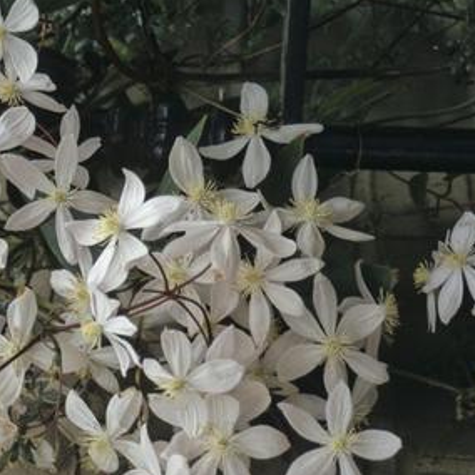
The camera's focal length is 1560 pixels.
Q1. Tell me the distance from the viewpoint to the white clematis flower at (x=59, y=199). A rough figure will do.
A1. Measured from the camera, the white clematis flower at (x=59, y=199) is 752 mm away.

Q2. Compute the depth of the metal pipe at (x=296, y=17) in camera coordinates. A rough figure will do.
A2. From the viewpoint of this photo, the metal pipe at (x=296, y=17) is 777 mm away.

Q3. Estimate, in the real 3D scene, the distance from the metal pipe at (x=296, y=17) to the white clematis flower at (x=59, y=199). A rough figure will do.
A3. The Euclidean distance from the metal pipe at (x=296, y=17) to the white clematis flower at (x=59, y=199) measures 150 mm.

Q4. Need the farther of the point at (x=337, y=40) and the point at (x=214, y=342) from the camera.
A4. Of the point at (x=337, y=40) and the point at (x=214, y=342), the one farther from the camera is the point at (x=337, y=40).

